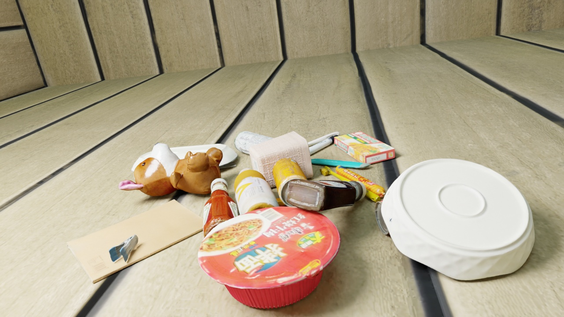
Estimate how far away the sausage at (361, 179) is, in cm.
80.2
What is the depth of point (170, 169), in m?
0.796
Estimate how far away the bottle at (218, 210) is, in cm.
73.2
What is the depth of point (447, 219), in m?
0.549
